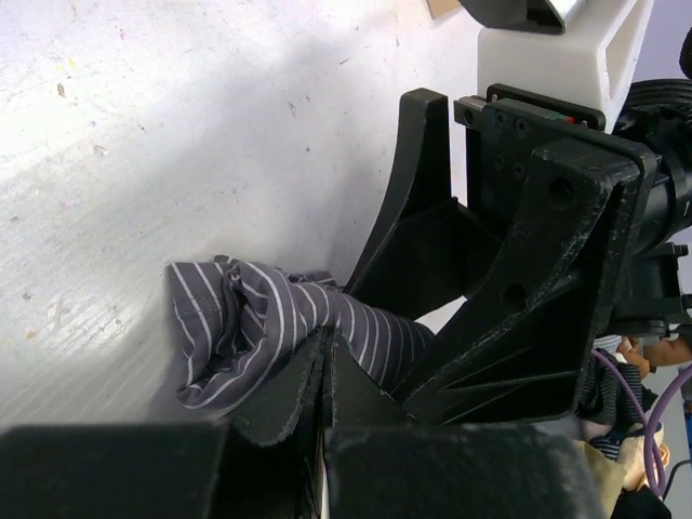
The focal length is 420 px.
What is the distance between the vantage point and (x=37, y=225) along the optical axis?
0.371 feet

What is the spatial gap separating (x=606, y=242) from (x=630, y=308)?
35.0 centimetres

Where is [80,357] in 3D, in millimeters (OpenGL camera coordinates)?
(-77, -27, -118)

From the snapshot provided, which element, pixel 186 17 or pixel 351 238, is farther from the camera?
pixel 351 238

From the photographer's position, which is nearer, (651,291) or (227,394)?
(227,394)

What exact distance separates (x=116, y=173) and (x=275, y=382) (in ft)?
0.286

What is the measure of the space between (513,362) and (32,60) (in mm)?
173

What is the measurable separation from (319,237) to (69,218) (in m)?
0.109

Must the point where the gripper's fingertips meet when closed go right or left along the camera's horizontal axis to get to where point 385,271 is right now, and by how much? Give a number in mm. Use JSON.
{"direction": "right", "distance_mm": 22}

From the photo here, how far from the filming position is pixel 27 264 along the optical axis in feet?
0.362

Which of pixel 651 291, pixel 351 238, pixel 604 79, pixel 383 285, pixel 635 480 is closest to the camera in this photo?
pixel 604 79

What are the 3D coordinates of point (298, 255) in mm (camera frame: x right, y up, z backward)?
(-25, 3, -194)

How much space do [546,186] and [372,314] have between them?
0.252 feet

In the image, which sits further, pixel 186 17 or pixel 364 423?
pixel 186 17

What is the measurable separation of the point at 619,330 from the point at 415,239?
1.147 feet

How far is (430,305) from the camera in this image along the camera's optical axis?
0.639 ft

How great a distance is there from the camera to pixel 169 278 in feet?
0.467

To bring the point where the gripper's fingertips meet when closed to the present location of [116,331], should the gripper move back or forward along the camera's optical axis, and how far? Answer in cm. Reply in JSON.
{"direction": "back", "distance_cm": 2.2}

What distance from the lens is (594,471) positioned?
21.20 inches

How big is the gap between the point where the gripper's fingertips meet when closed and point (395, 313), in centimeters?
4.7

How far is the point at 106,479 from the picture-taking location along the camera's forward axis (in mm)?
31

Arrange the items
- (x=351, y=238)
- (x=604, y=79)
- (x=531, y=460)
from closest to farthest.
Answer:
(x=531, y=460)
(x=604, y=79)
(x=351, y=238)

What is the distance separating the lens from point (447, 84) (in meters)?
0.369

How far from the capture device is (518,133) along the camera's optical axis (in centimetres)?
13.7

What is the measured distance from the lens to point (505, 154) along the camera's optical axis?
14.7 cm

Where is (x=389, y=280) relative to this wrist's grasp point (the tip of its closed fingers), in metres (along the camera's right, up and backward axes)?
(0.024, 0.017, -0.031)

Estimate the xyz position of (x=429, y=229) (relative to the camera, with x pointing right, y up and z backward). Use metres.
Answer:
(0.032, 0.014, -0.177)
